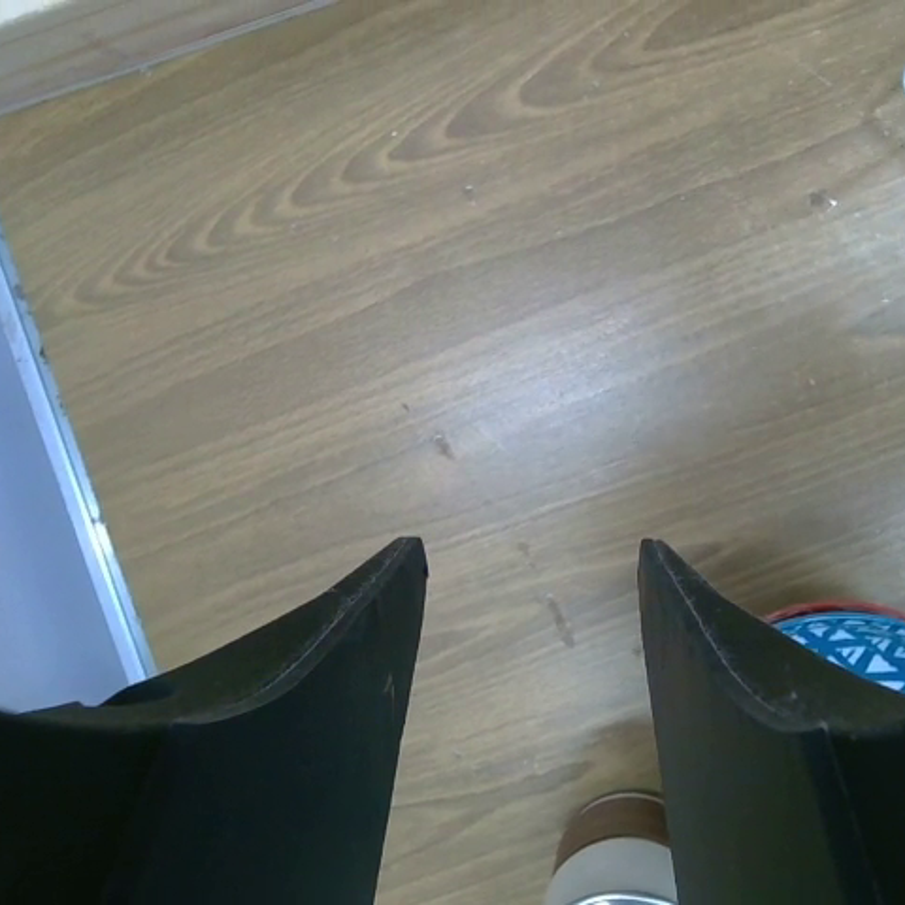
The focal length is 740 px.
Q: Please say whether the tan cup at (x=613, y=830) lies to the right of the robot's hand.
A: yes
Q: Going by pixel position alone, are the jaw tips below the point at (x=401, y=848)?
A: no
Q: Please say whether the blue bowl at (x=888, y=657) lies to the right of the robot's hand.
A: yes
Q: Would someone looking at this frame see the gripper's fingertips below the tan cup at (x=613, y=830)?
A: no
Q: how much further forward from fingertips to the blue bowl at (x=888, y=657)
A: 1.7 cm
